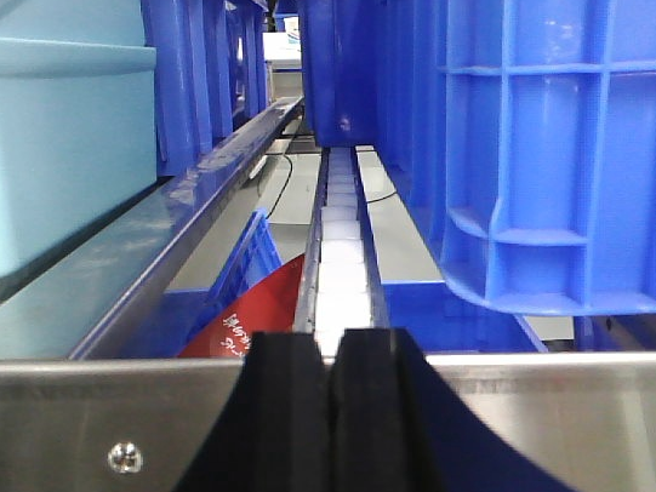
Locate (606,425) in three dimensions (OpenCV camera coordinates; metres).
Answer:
(0.078, 0.050, 0.174)

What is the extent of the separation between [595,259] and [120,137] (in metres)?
0.283

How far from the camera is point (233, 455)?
80mm

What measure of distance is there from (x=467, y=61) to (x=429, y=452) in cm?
17.6

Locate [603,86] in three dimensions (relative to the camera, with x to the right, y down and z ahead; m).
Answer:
(0.085, -0.049, 0.185)

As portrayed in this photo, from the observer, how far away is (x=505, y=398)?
17.4cm

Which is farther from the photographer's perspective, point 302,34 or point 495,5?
point 302,34

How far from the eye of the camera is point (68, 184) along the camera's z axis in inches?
11.97

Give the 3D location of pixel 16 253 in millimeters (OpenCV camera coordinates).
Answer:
(-134, 3, 260)

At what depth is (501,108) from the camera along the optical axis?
0.196 metres

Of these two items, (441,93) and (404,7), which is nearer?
(441,93)

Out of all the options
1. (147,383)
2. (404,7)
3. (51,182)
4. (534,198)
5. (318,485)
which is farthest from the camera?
(404,7)

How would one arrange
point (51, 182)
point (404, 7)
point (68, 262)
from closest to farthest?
1. point (68, 262)
2. point (51, 182)
3. point (404, 7)

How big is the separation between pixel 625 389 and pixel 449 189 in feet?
0.317

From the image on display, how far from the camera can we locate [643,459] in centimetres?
17.6

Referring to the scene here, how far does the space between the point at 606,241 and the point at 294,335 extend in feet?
0.467

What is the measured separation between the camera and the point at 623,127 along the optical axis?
19.3 centimetres

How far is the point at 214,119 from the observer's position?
1.698ft

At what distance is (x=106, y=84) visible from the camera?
34.6 cm

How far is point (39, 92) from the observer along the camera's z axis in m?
0.271

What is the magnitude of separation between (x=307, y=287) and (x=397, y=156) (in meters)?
0.193

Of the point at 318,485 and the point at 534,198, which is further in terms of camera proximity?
the point at 534,198
